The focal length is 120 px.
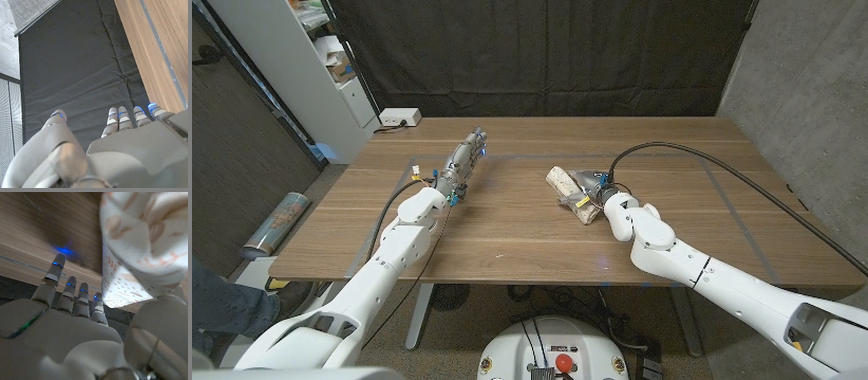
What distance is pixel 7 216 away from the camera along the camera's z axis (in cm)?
13.5

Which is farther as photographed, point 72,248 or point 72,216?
point 72,248

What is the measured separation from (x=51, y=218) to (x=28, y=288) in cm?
55.0

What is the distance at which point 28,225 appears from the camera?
5.54 inches

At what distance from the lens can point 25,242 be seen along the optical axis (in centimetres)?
18.0

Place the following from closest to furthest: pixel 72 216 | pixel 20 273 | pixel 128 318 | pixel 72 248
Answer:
pixel 72 216 < pixel 72 248 < pixel 20 273 < pixel 128 318

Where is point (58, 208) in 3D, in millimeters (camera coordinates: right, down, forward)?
(-30, -62, 106)

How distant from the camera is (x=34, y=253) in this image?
211mm

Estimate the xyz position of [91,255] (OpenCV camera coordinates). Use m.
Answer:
(-0.003, -0.040, 0.168)

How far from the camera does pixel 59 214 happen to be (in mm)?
111

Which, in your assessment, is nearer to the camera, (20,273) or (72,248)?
(72,248)

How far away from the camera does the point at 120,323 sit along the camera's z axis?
70.9 centimetres

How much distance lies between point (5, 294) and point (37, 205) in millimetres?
579

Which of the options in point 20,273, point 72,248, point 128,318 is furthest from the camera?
point 128,318

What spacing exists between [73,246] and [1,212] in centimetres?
7.6

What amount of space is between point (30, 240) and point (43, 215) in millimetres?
67

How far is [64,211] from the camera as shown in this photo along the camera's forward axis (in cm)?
10.7

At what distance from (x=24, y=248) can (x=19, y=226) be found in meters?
0.059

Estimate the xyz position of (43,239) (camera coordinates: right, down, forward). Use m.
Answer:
(-0.064, -0.055, 0.159)

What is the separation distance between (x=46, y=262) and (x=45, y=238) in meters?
0.085

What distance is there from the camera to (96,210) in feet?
0.318

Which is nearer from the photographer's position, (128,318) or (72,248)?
(72,248)

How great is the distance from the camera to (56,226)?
128 millimetres
